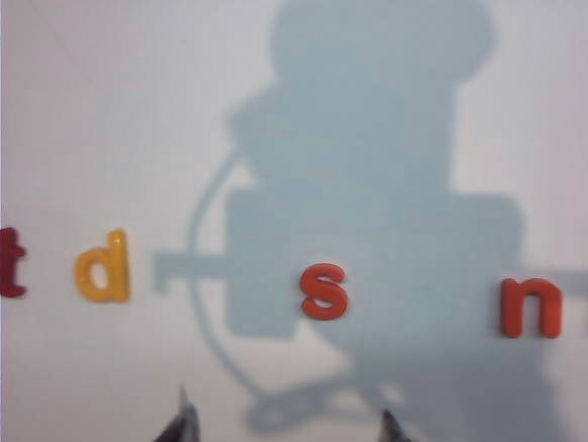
Follow the gripper's pointing line: does it get within 2.1 centimetres of the red letter at pixel (315, 287)? Yes or no?
Answer:
no
How far ahead, along the approach direction, is the orange-red letter at pixel (515, 292) from the gripper fingers?
Answer:
about 8.6 centimetres
Relative to the TCP, is the orange-red letter at pixel (515, 292) off to the right? Yes or no?
Answer:
yes
Compute the distance along the gripper's forward axis from the finger tips to the red letter at pixel (315, 287).
Answer:
about 9.3 centimetres
